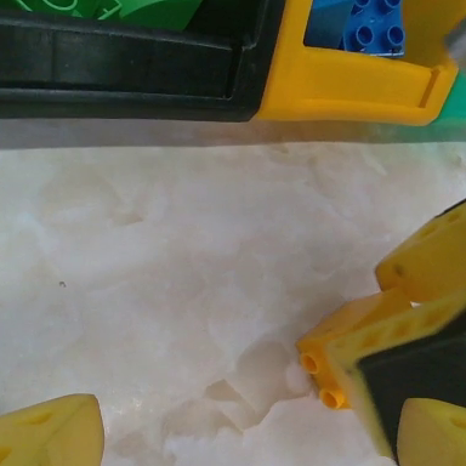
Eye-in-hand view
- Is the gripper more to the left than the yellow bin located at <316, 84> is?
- Yep.
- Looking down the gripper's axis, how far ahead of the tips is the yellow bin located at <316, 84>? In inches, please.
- Roughly 5.3 in.
